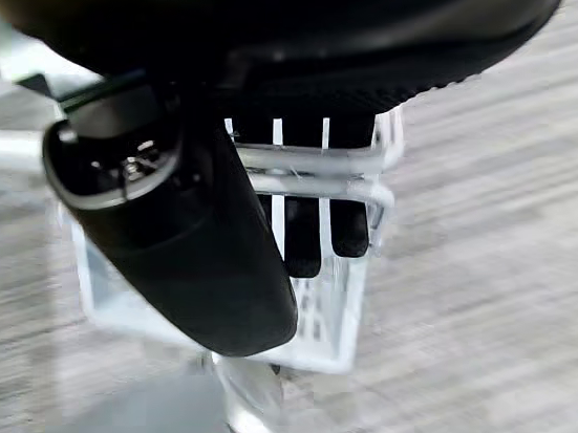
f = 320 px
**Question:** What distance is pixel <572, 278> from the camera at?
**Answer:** The distance between the lens and pixel <572, 278> is 62.0 cm.

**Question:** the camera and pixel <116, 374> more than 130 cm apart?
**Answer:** No.

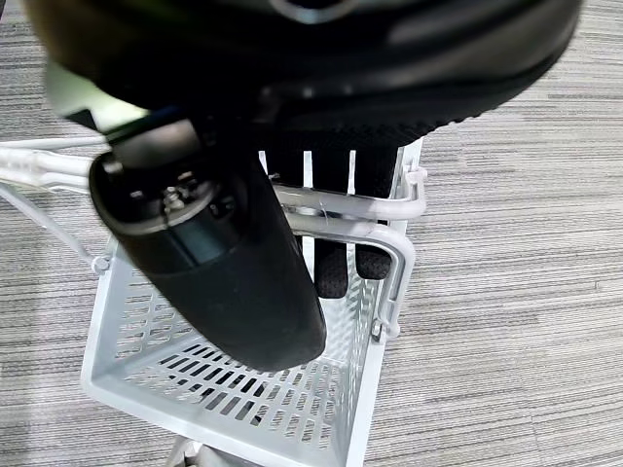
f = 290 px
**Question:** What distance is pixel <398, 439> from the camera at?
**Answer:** The distance between the lens and pixel <398, 439> is 54.7 cm.

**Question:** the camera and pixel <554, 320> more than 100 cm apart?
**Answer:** No.

